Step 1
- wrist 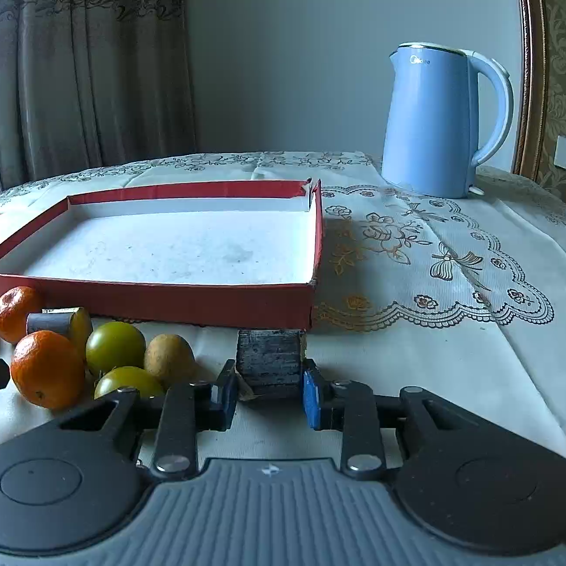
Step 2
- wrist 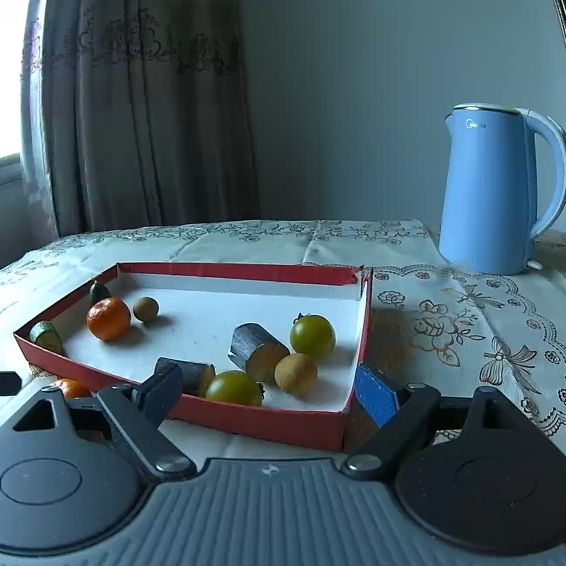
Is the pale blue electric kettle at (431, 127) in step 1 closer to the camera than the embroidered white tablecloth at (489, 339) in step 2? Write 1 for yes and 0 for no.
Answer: 0
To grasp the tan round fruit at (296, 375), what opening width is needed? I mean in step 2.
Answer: 2.9 centimeters
